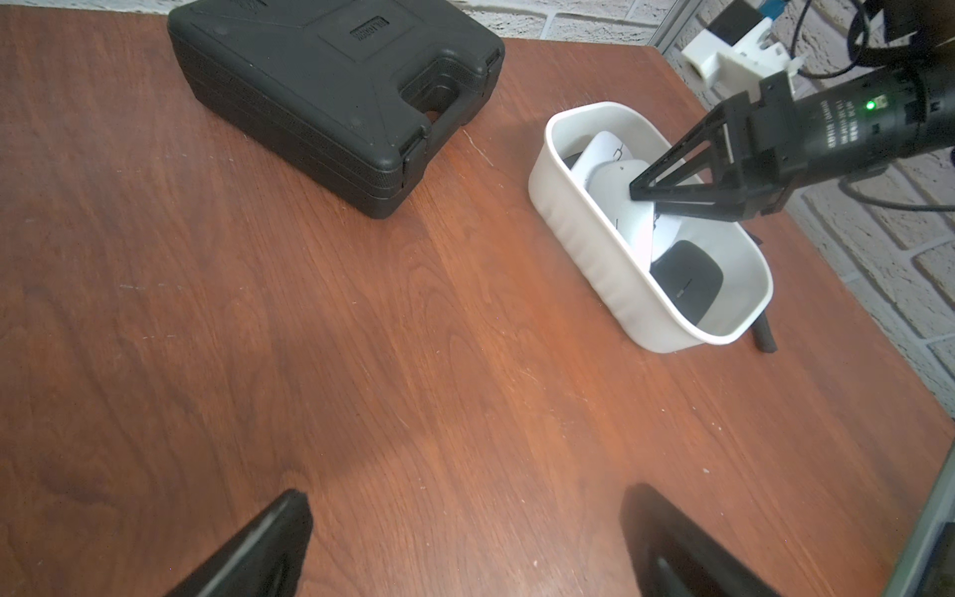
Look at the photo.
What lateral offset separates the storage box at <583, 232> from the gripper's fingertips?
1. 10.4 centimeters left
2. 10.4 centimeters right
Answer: 2.
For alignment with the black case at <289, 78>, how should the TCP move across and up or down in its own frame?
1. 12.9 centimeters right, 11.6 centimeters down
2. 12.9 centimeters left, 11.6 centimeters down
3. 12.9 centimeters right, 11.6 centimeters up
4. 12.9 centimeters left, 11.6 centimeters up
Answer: 4.
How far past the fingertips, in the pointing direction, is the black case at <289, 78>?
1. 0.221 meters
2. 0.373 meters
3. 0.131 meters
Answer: 1.
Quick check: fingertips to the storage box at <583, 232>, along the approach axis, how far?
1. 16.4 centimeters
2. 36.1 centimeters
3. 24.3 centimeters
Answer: 3.
